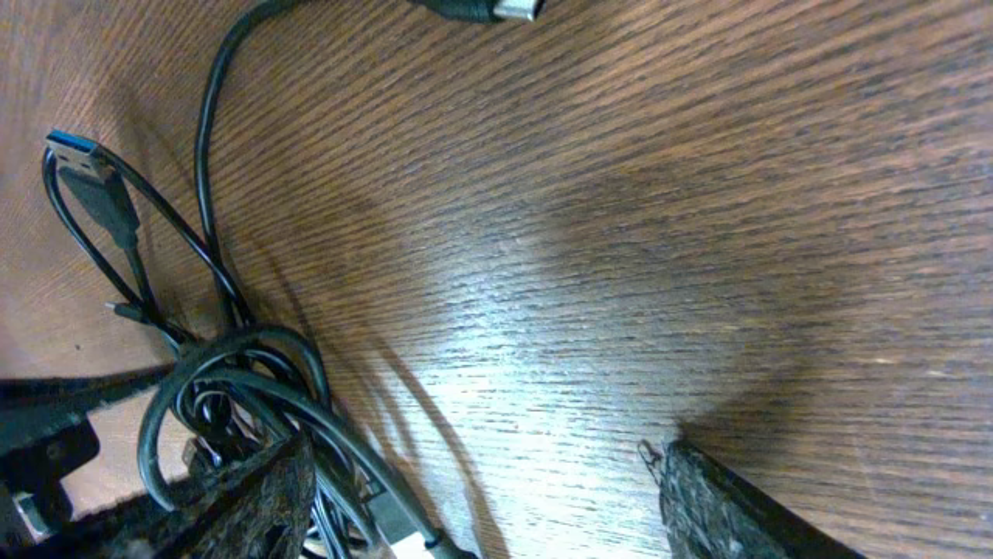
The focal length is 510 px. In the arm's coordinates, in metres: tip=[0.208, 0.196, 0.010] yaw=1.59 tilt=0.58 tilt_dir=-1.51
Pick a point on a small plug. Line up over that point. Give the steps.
Small plug: at (90, 177)
Spot straight below the gripper: (546, 400)
Gap right in the picture ≈ -0.169 m
Gap up in the picture ≈ 0.029 m
Picture right, in the arm's axes = (cos(yaw), sin(yaw)) = (cos(1.59), sin(1.59)) = (-0.019, 1.000)
Picture up, in the arm's axes = (-sin(yaw), cos(yaw)) = (-1.000, -0.019)
Move = gap right × picture right + gap up × picture up = -0.169 × (-0.019, 1.000) + 0.029 × (-1.000, -0.019) = (-0.026, -0.170) m
Goal = tip + move = (0.208, 0.196) + (-0.026, -0.170) = (0.182, 0.026) m
Length of the move = √((-0.026)² + (-0.170)²) = 0.172 m
Lined up to begin with (within 0.02 m)? 0.172 ≥ 0.02, so no
